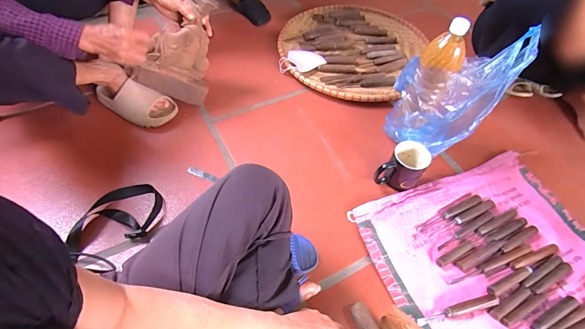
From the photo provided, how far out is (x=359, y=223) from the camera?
2.347ft

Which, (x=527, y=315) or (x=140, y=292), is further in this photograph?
(x=527, y=315)

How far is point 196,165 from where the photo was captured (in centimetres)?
80.3

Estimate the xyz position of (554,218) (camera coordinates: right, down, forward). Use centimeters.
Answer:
(60.6, 12.4, 74.6)

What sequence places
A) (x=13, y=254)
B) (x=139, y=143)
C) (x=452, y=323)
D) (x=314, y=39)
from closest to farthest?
(x=13, y=254)
(x=452, y=323)
(x=139, y=143)
(x=314, y=39)

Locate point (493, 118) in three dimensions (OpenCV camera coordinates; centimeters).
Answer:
(59.2, -13.6, 95.0)

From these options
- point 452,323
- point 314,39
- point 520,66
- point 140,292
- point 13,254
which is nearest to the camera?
point 13,254

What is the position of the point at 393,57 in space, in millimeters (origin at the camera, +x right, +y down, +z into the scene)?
(331, -352, 1059)

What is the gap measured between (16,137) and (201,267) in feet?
2.305

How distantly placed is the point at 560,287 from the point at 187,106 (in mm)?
946

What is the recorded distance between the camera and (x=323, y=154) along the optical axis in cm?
83.9

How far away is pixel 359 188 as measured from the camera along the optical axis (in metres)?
0.780

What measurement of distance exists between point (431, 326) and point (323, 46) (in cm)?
85.5

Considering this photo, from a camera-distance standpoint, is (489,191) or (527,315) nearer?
(527,315)

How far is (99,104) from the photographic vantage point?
0.863 m

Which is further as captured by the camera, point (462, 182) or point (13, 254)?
point (462, 182)

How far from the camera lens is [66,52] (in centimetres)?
67.2

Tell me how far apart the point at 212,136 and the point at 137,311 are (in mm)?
540

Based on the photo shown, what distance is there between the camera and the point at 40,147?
0.806 m

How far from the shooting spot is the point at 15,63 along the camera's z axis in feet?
1.781

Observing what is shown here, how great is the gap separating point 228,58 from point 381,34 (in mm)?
553

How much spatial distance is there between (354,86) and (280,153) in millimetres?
336

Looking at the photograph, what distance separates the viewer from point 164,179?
0.769m
